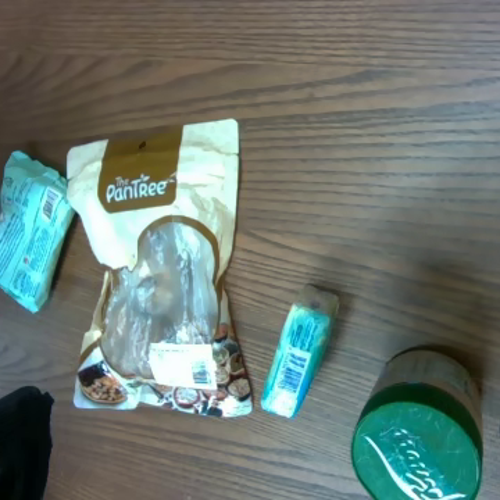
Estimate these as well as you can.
Operator: how far till the fingertips are even with the green-lidded jar
Robot: around 88 mm
Operator: To point the jaws dead-on at the green-lidded jar, how much should they move horizontally and vertically in the tool frame?
Robot: right by 64 mm; down by 112 mm
